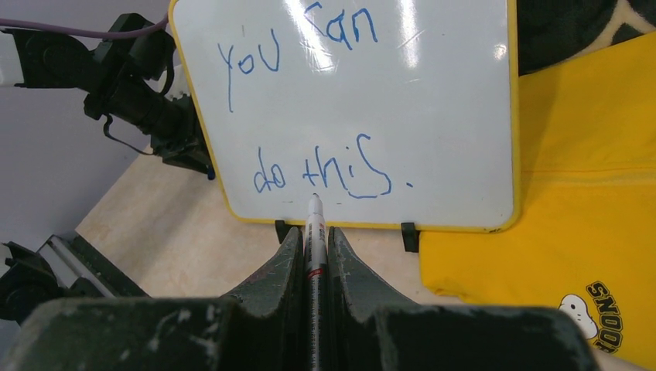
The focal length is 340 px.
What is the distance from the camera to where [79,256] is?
0.624 meters

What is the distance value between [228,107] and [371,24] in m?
0.191

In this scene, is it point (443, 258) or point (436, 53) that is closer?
point (436, 53)

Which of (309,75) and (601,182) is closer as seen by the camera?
(601,182)

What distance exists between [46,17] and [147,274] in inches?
20.51

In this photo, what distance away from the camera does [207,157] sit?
53.2 centimetres

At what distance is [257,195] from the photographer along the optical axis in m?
0.415

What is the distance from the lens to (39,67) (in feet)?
1.137

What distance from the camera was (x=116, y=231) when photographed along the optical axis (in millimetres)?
607

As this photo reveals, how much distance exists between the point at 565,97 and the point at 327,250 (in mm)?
340

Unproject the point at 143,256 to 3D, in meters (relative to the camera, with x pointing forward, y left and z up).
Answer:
(0.535, 0.298, -0.111)

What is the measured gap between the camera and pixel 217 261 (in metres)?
0.460

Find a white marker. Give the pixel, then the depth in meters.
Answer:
(315, 233), 0.126 meters

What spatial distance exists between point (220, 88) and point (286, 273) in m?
0.347

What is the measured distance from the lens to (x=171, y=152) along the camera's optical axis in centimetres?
49.9

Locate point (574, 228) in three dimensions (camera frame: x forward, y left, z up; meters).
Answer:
(0.265, -0.197, -0.033)

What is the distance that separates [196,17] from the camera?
36.5cm

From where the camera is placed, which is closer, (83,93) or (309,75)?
(309,75)
